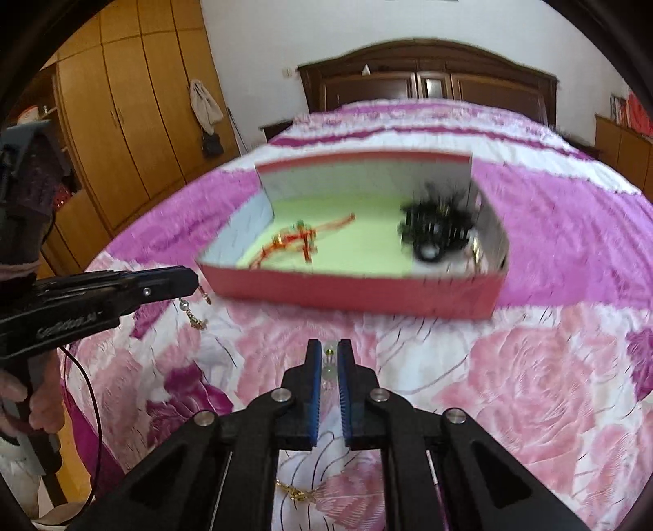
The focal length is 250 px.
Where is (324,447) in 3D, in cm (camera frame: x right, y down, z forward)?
(-0.1, 10.0, 13.0)

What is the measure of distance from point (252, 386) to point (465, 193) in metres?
0.283

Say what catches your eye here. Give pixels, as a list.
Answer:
- bead bracelet (329, 370)

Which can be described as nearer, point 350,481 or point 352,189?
point 350,481

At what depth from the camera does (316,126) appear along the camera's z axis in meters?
1.109

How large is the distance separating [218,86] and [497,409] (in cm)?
277.6

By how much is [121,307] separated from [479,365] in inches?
8.32

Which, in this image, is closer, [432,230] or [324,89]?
[432,230]

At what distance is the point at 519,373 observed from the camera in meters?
0.127

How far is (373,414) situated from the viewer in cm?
7.2

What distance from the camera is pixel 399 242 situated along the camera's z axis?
0.255 metres

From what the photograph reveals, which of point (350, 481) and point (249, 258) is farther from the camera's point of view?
point (249, 258)

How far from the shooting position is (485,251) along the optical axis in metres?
0.207

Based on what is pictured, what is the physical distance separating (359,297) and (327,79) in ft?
6.751

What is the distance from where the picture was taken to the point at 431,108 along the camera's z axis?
103.8 centimetres

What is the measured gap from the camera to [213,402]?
6.37 inches

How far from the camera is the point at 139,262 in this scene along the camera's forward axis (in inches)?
13.90

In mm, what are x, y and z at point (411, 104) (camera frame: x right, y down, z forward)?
(499, -1056, 1139)
